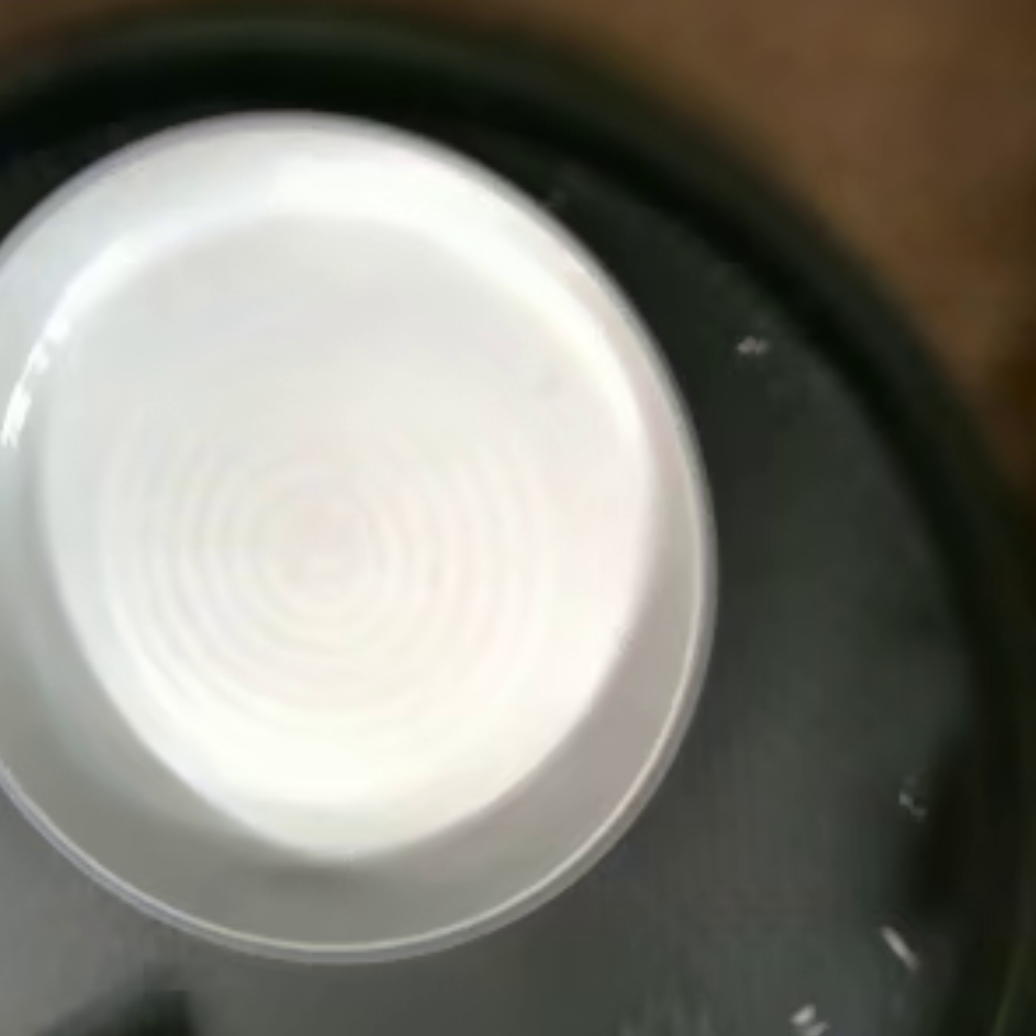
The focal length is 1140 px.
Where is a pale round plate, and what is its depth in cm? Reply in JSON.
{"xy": [316, 547], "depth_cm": 27.4}
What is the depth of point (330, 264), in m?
0.26
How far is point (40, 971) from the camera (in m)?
0.31
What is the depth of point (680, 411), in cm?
24.8
